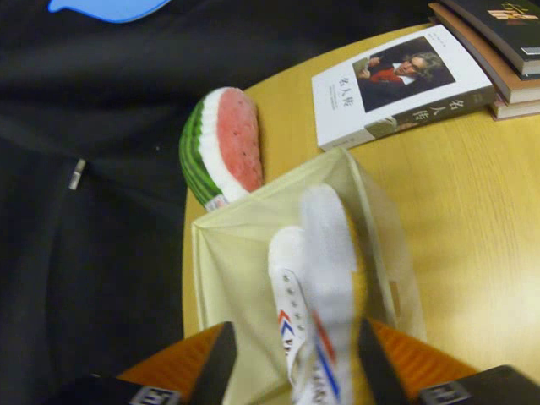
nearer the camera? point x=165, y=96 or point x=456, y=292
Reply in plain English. Going with point x=456, y=292.
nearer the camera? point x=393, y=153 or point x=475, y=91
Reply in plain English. Going with point x=475, y=91.
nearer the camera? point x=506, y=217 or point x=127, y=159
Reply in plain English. Going with point x=506, y=217.
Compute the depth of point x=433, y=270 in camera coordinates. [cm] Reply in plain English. About 28.8cm.
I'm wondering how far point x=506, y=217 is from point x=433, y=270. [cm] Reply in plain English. My estimate is 12.2cm.
